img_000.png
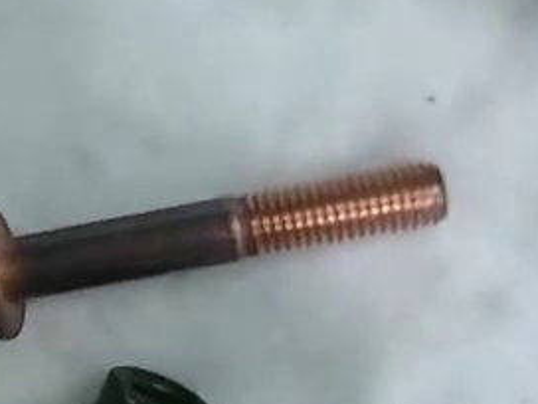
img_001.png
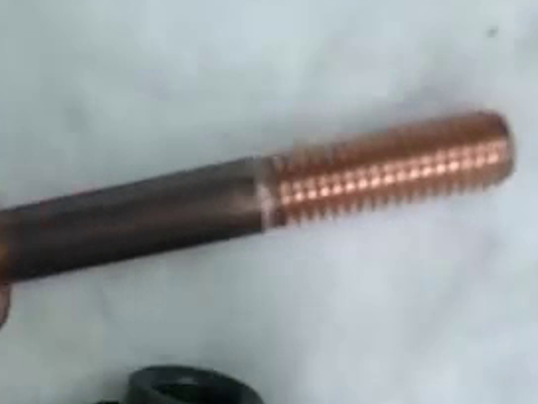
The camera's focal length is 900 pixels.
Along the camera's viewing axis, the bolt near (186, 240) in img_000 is 130 millimetres out.
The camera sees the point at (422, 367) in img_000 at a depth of 136 millimetres.
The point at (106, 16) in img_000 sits 141 millimetres from the camera.
